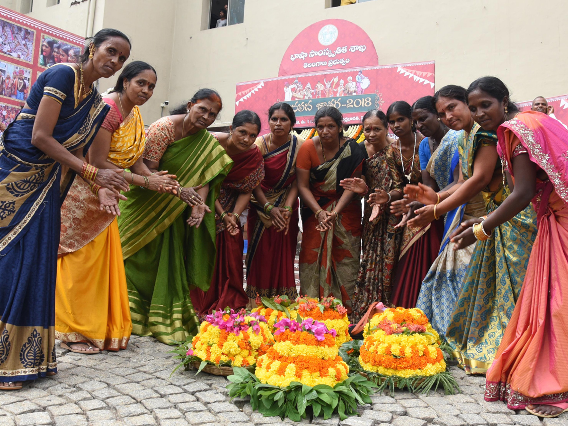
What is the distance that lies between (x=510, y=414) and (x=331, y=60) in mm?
9480

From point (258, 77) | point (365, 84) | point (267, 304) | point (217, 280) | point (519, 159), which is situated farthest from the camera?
point (258, 77)

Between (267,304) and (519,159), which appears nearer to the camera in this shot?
(519,159)

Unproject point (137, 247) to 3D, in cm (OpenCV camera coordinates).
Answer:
(-124, 29, 431)

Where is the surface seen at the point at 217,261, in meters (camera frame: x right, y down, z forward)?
(-0.65, 0.47, 4.89)

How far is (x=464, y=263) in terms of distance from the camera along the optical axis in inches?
154

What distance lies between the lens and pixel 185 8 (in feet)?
44.2

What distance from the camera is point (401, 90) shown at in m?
9.84

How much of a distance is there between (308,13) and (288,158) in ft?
25.3

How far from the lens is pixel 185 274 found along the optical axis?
441 cm

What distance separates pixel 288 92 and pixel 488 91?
27.2ft

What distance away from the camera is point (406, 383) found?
9.87 feet

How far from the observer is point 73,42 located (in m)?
10.3

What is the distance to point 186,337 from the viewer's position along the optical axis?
4078 mm

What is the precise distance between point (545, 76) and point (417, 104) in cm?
590

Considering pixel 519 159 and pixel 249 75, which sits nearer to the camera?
pixel 519 159

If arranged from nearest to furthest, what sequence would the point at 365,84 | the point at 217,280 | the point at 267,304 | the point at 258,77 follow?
the point at 267,304 < the point at 217,280 < the point at 365,84 < the point at 258,77

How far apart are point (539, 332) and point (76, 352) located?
2955 millimetres

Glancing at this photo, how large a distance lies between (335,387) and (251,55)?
10.9 meters

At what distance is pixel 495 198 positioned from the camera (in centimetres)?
353

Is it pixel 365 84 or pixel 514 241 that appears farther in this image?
pixel 365 84

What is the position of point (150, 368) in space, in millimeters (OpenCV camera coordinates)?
(-860, 1004, 3279)

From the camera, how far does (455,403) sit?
281 cm
